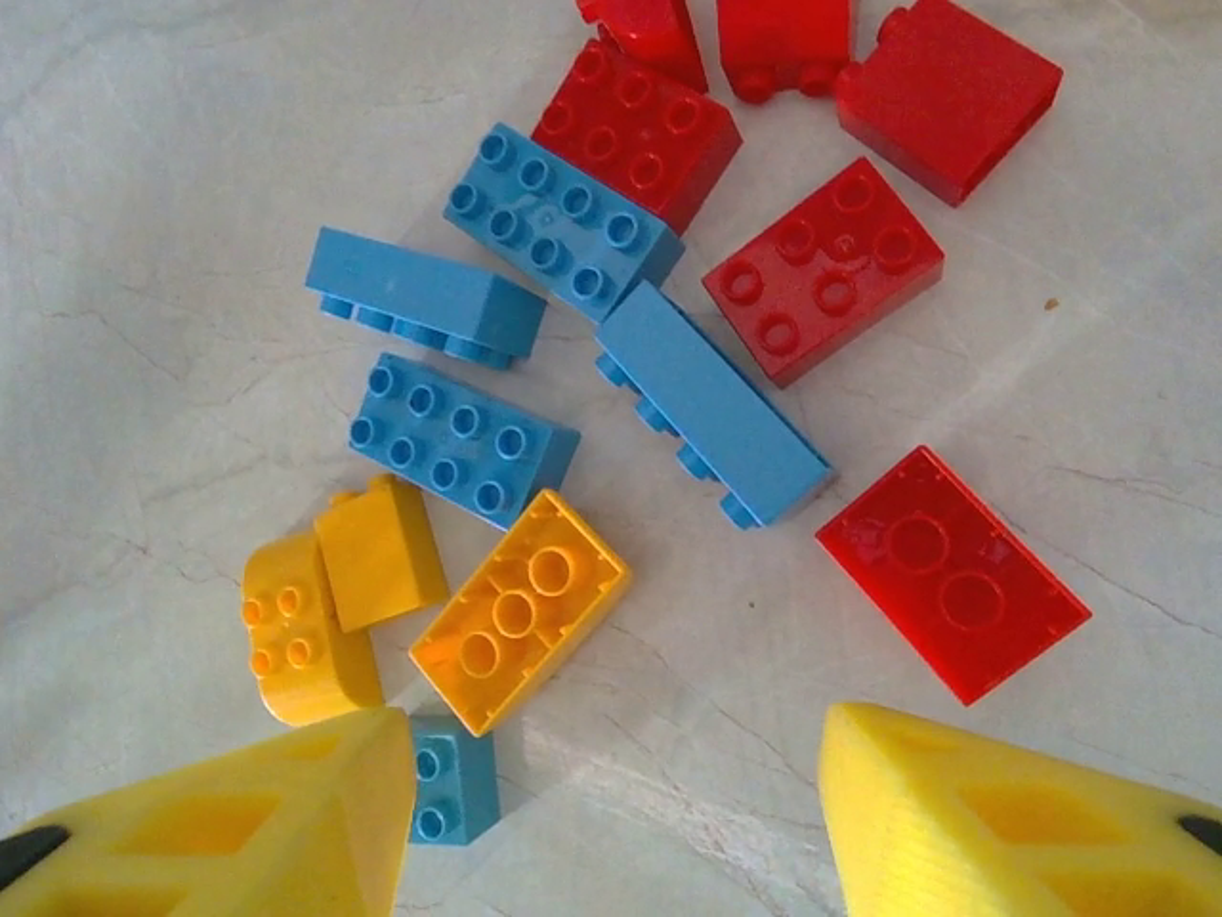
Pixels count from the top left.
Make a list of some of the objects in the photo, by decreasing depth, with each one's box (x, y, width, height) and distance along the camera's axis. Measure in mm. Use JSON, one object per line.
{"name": "yellow toy brick", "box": [241, 531, 143, 195], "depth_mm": 229}
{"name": "yellow toy brick", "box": [315, 474, 134, 158], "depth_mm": 226}
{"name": "blue toy brick", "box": [349, 353, 231, 176], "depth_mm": 209}
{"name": "blue toy brick", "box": [411, 716, 89, 128], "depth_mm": 207}
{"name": "blue toy brick", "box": [445, 124, 239, 199], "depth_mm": 202}
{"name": "blue toy brick", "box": [306, 227, 240, 142], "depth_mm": 201}
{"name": "yellow toy brick", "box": [411, 489, 219, 248], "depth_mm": 201}
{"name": "red toy brick", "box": [533, 40, 210, 193], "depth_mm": 196}
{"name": "red toy brick", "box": [718, 0, 137, 103], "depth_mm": 187}
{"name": "red toy brick", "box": [703, 159, 240, 229], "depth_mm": 175}
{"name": "red toy brick", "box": [836, 0, 226, 206], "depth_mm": 172}
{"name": "blue toy brick", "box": [596, 283, 238, 246], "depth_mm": 170}
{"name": "red toy brick", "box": [817, 445, 273, 260], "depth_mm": 159}

